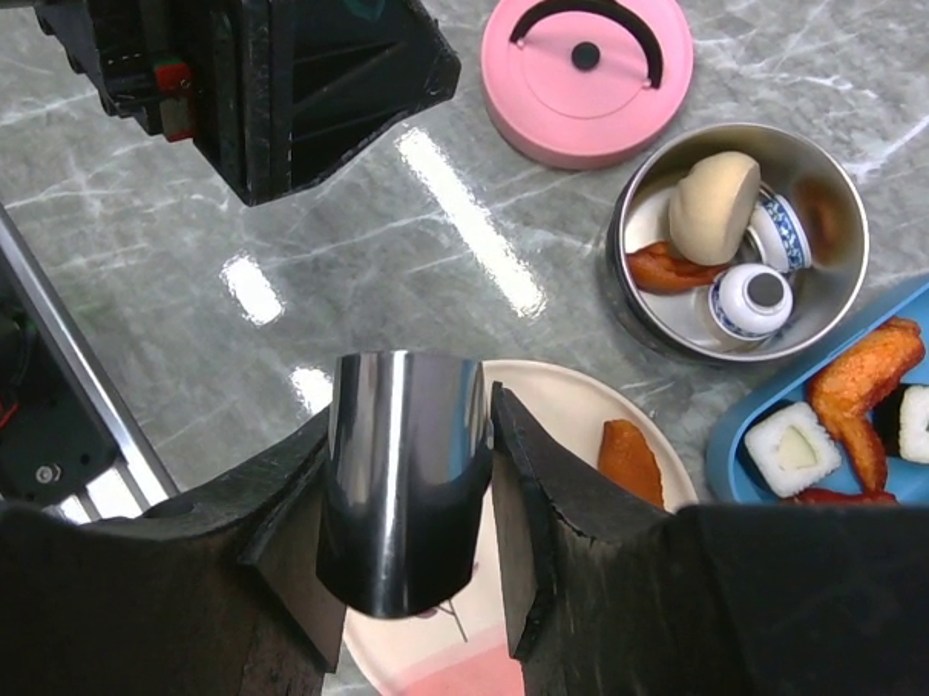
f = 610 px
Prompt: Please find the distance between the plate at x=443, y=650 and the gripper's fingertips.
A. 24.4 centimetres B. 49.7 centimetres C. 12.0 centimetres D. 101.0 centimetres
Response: A. 24.4 centimetres

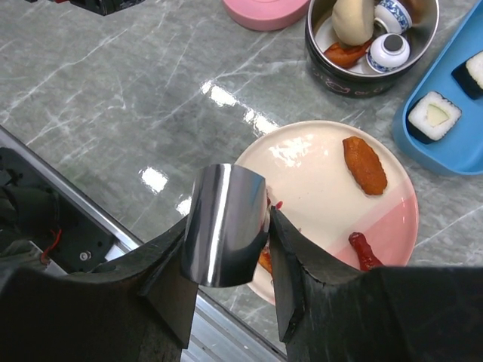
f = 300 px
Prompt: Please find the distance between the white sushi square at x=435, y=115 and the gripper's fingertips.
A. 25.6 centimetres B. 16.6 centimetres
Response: A. 25.6 centimetres

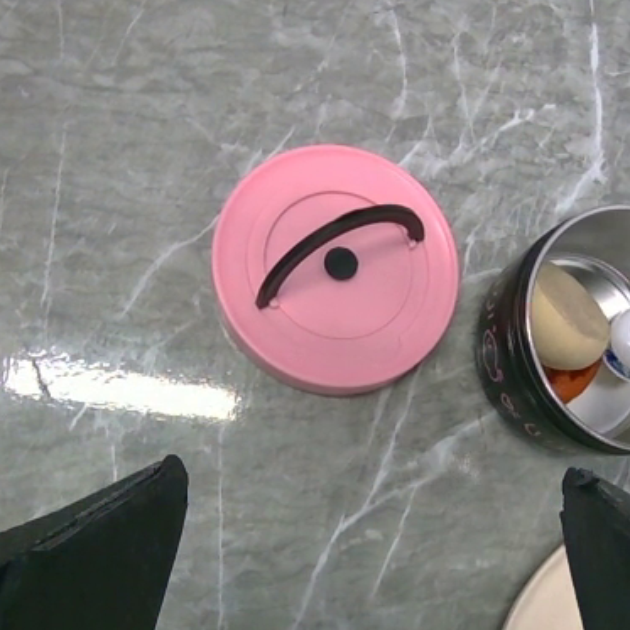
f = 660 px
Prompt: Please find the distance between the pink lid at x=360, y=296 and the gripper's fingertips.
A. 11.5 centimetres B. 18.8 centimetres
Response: B. 18.8 centimetres

